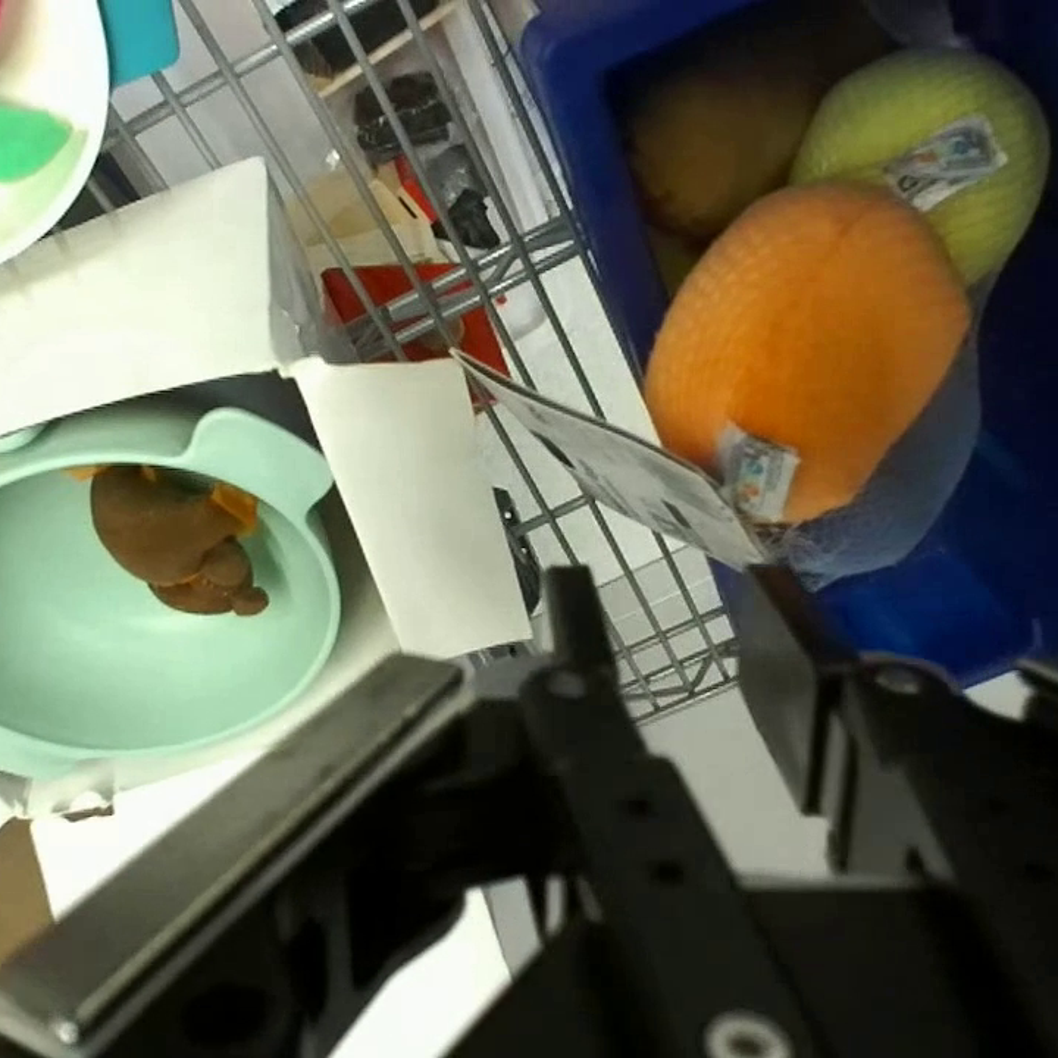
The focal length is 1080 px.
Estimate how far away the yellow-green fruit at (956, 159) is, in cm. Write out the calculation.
Actual size ≈ 5.7 cm
Opposite edges: (834, 87), (1038, 207)
Apparent size = √((1038 − 834)² + (207 − 87)²) = 237 px
Depth = focal length × actual size / apparent size = 1080 × 5.7 / 237 = 26.0 cm
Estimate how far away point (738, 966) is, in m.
0.07
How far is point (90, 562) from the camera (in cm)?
33.2
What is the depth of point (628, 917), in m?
0.08
